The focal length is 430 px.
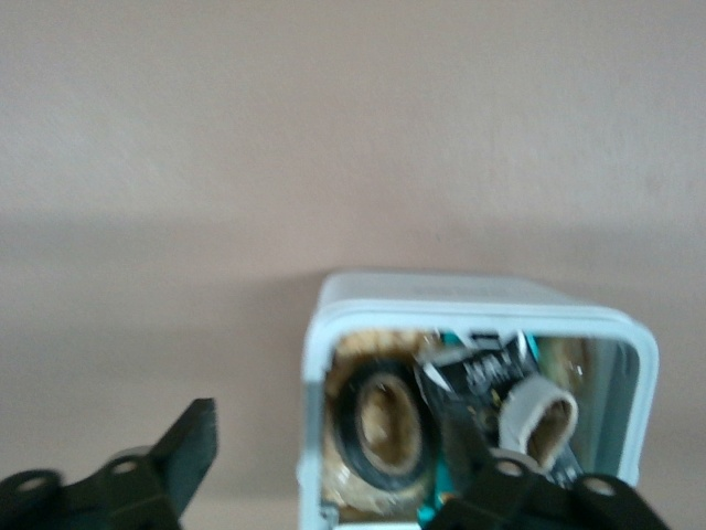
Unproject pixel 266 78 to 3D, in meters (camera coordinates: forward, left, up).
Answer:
(0.267, 0.057, 0.120)

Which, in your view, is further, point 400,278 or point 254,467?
point 254,467

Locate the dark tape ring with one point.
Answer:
[381, 424]

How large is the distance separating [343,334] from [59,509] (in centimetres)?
10.1

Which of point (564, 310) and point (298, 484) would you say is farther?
point (298, 484)

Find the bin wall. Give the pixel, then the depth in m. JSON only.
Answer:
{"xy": [311, 443], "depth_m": 0.178}

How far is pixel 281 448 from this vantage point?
305 millimetres

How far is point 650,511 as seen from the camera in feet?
0.302

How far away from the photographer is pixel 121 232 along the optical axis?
0.911 feet

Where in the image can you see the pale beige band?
[541,414]

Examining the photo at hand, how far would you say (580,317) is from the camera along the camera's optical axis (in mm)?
174

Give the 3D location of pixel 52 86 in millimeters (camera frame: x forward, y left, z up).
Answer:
(263, 188, 113)

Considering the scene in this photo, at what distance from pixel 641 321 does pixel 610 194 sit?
94mm

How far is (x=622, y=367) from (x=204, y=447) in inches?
6.83

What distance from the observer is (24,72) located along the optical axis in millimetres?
261

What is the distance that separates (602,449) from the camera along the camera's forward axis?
199 mm

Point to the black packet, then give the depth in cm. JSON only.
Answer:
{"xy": [480, 370], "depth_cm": 17.8}

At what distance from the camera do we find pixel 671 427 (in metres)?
0.316

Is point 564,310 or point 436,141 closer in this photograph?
point 564,310

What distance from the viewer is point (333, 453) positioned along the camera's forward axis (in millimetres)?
196

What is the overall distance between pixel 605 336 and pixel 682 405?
0.209 metres
